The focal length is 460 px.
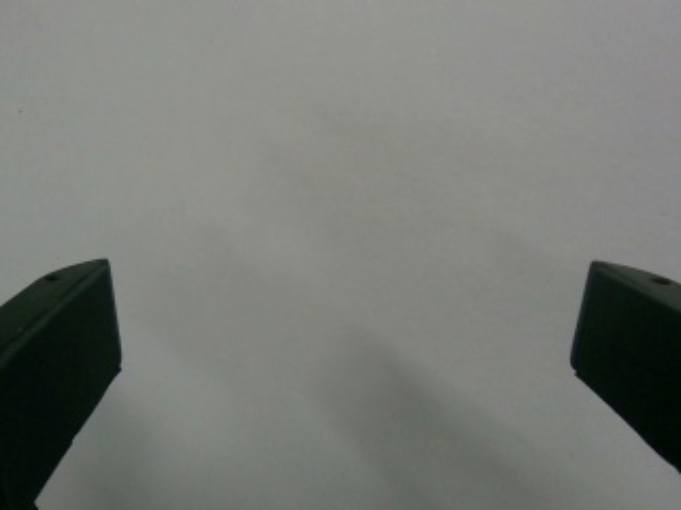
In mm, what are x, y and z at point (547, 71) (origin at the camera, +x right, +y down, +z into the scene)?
(87, -77, 202)

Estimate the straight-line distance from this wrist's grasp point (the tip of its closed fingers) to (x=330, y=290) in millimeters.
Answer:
47

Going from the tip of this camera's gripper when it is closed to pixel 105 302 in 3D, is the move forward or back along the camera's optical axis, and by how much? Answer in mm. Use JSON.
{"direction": "back", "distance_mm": 28}

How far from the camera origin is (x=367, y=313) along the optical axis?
0.155 metres

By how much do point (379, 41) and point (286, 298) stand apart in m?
0.128

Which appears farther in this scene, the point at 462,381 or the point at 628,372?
the point at 462,381

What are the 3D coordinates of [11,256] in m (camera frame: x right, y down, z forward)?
(-0.124, 0.000, 0.163)

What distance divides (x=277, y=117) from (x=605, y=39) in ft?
0.480

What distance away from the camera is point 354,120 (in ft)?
0.625

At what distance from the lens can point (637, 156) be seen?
0.183m

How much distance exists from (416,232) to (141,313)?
0.100 m

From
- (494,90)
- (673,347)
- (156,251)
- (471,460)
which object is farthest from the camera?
(494,90)

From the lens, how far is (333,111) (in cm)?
19.2

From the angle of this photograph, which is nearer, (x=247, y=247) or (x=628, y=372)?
(x=628, y=372)

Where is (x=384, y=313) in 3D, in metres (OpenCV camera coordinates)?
(0.014, 0.019, 0.155)

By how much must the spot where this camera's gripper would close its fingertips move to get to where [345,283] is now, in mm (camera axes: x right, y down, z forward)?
(3, 3, 47)

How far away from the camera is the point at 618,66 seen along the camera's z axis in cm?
20.3

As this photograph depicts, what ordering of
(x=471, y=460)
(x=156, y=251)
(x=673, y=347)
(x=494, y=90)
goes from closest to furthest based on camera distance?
(x=673, y=347) < (x=471, y=460) < (x=156, y=251) < (x=494, y=90)

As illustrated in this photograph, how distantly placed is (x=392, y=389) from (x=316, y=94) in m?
0.124

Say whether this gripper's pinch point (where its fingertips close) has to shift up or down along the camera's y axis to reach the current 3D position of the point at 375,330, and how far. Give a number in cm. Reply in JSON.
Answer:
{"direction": "down", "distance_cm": 1.8}

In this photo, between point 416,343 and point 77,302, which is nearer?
point 77,302

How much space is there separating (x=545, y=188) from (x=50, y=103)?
0.690ft

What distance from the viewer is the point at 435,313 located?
0.510ft

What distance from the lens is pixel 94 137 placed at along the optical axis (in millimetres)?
187

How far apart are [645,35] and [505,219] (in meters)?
0.117

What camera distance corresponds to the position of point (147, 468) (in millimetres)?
134

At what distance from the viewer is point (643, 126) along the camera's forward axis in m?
0.189
